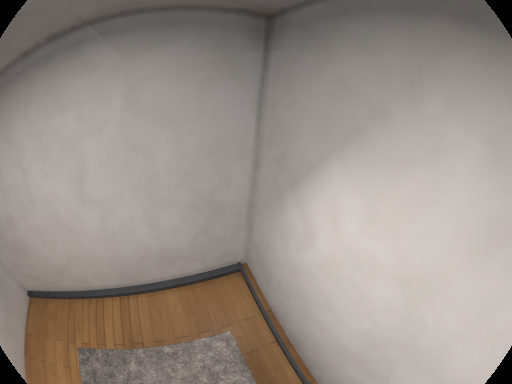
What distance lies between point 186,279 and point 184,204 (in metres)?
1.089

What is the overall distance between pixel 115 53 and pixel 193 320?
2398mm

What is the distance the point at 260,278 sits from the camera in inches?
74.27

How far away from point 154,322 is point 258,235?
1.563 meters

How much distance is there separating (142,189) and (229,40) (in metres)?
1.203

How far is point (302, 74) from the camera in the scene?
764 millimetres

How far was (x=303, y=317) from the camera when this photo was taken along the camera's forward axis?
1139mm

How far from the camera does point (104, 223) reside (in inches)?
44.34

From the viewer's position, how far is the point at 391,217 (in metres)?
0.505

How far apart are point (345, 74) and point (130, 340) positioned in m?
2.742

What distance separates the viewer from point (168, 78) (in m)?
0.849

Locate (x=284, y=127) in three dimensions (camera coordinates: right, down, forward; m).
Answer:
(0.170, -0.384, 1.016)

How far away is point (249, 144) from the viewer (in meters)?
1.357

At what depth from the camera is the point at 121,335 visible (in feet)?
3.690

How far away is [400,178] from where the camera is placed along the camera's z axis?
456 millimetres

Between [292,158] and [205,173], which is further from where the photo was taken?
[205,173]

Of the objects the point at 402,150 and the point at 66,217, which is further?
the point at 66,217

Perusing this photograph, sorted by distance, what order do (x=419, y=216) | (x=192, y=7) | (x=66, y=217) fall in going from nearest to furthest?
(x=419, y=216) → (x=192, y=7) → (x=66, y=217)

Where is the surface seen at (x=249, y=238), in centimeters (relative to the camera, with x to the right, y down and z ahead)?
(-7.3, 52.2, 197.5)

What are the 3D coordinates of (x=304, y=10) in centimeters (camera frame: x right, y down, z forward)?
(25.4, -95.1, 57.3)

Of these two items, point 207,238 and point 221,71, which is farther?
point 207,238

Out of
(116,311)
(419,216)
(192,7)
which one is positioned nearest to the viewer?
(419,216)

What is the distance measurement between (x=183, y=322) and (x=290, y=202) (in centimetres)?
172.0
